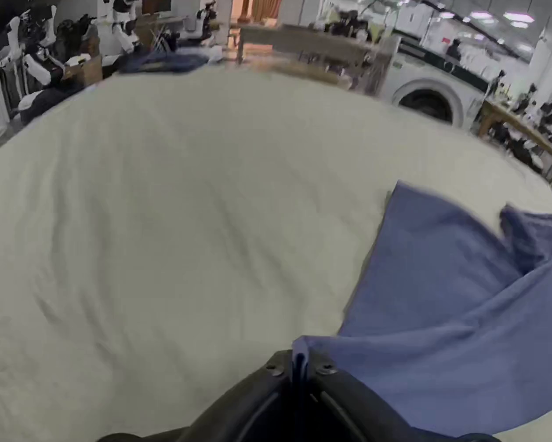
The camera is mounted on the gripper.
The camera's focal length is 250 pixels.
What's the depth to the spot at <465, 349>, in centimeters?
About 15.8 centimeters.
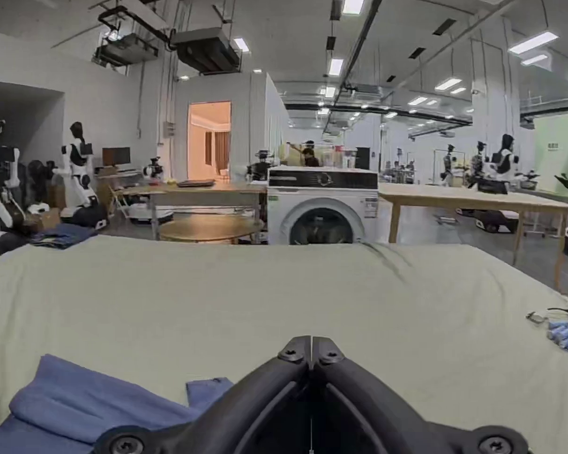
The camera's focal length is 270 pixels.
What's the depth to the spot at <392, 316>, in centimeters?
About 49.9 centimeters.
